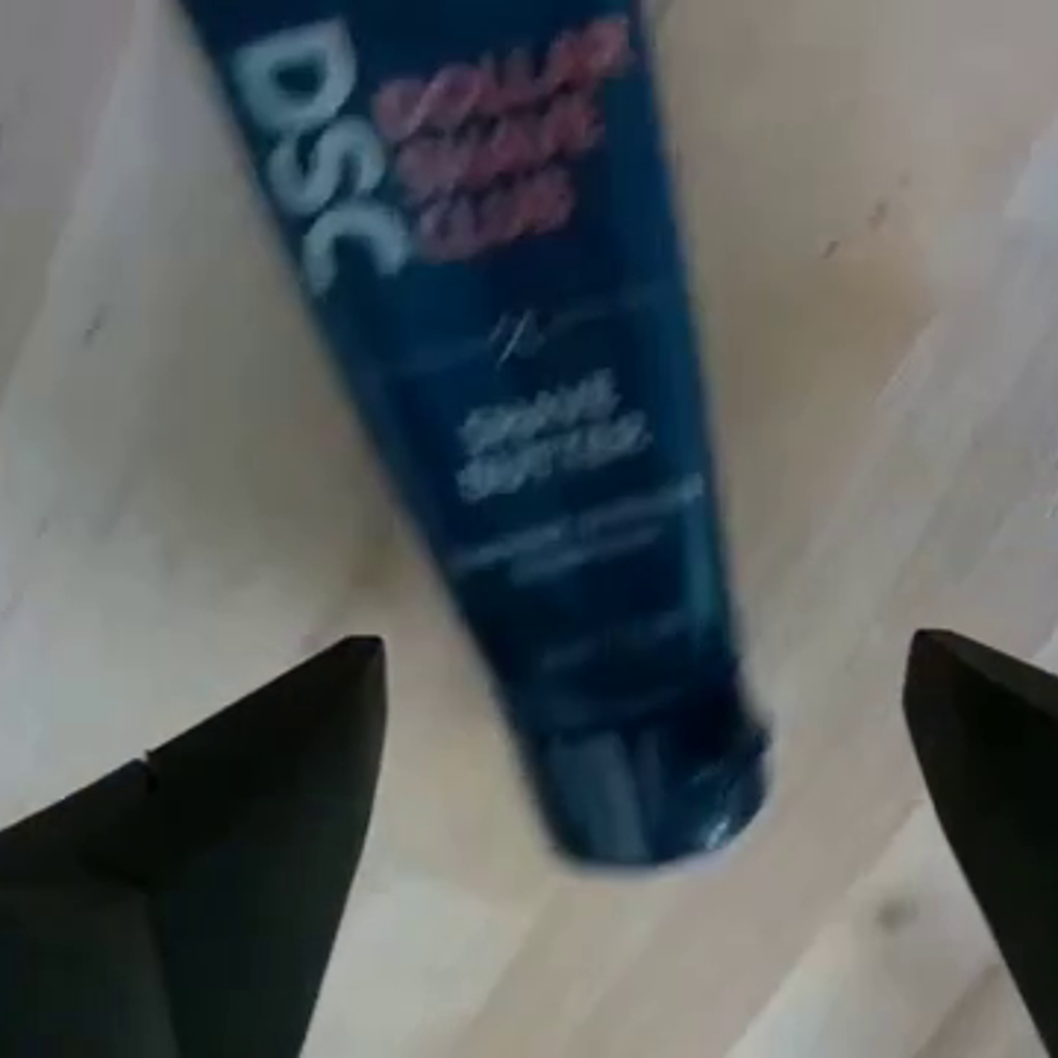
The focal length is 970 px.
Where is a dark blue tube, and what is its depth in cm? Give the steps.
Position in the image: (480, 412)
Endpoints: (378, 454), (692, 323)
Size in pixels = √((692 − 378)² + (454 − 323)²) = 340 px
Actual size ≈ 3.4 cm
Depth = focal length × actual size / size in pixels = 970 × 3.4 / 340 = 9.7 cm
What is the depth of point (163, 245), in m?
0.100
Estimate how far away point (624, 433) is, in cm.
9.4
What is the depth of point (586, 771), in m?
0.100
